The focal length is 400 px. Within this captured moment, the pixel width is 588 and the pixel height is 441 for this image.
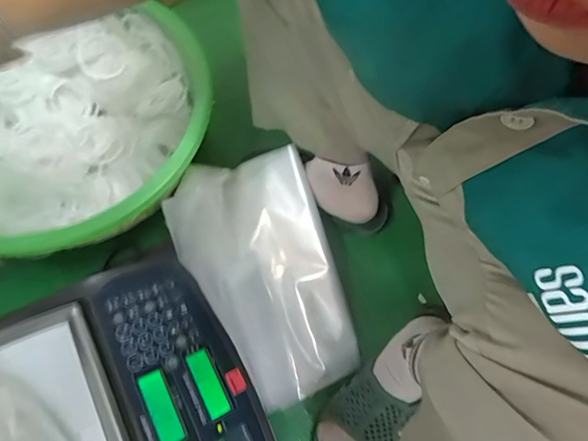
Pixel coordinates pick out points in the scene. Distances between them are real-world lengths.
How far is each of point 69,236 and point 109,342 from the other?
130 millimetres

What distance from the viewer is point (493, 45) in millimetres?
183

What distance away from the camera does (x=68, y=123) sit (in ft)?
1.950

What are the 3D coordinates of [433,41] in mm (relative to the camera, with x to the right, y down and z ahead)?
(69, -89, 201)

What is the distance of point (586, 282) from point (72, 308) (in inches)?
18.58

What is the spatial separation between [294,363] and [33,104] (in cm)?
54.5

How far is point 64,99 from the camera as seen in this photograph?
2.076 ft

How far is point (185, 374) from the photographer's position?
46.6cm

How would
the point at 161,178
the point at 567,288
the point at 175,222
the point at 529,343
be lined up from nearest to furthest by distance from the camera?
the point at 567,288
the point at 529,343
the point at 161,178
the point at 175,222

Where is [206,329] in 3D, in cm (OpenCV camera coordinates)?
(-10.9, 13.5, 50.2)

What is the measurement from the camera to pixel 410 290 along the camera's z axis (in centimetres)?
61.9

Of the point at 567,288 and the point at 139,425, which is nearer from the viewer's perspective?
the point at 567,288

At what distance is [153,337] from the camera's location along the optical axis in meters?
0.471

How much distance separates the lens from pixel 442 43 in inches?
7.78

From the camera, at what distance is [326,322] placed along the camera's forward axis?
562mm

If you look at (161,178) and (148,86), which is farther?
(148,86)

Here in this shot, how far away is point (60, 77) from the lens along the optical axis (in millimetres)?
610

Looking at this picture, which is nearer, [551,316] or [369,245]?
[551,316]

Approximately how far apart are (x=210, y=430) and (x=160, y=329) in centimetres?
12.7

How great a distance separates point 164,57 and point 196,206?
0.899 ft

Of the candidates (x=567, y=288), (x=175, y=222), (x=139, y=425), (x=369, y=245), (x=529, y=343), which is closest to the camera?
(x=567, y=288)

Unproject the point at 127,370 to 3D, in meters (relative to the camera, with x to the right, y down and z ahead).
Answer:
(-0.183, 0.165, 0.443)

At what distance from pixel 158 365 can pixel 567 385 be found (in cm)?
39.8
